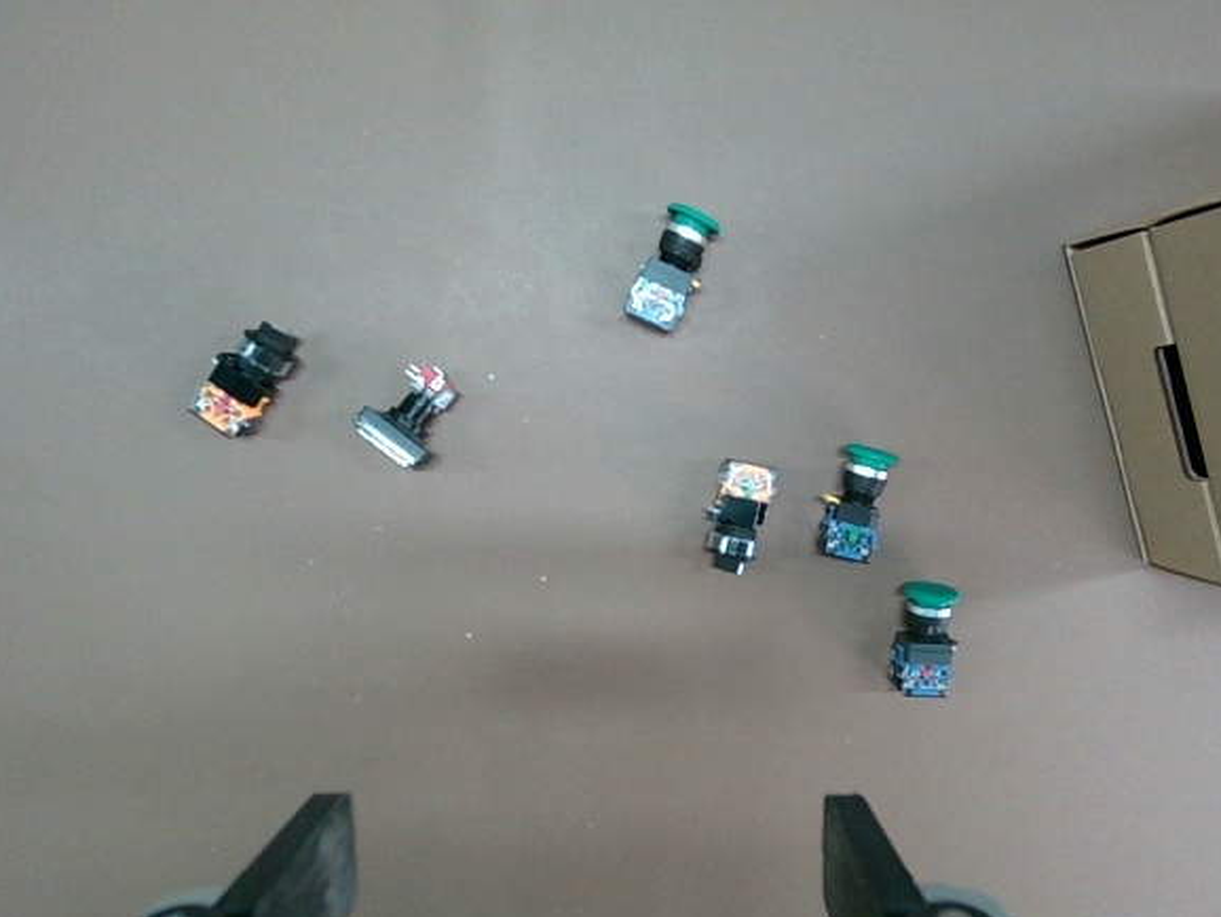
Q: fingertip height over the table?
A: approx. 411 mm
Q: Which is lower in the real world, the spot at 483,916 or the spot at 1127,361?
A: the spot at 483,916
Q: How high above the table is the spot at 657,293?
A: approx. 25 mm
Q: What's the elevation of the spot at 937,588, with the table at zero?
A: approx. 17 mm
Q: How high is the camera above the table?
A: approx. 566 mm
